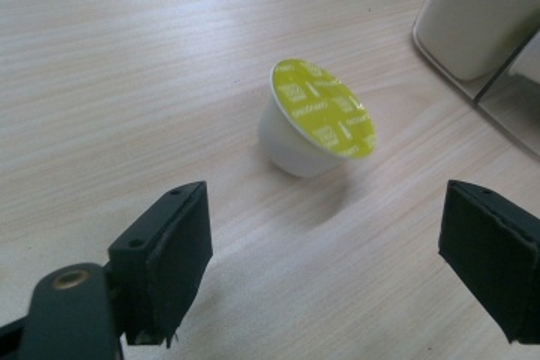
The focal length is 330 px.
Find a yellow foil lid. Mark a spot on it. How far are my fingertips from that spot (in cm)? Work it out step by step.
Where the fingertips would meet: at (321, 201), depth ≈ 11.4 cm
Yellow foil lid: at (323, 110), depth ≈ 13.2 cm
Ahead = object depth - fingertip depth = 13.2 - 11.4 = 1.8 cm
Right of the fingertips ≈ 0.2 cm
Down from the fingertips ≈ -3.6 cm
Distance = √(ahead² + right² + down²) = √(1.8² + 0.2² + (-3.6)²) = 4.0 cm
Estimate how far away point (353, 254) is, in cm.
14.0
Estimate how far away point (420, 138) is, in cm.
18.1
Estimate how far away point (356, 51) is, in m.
0.211
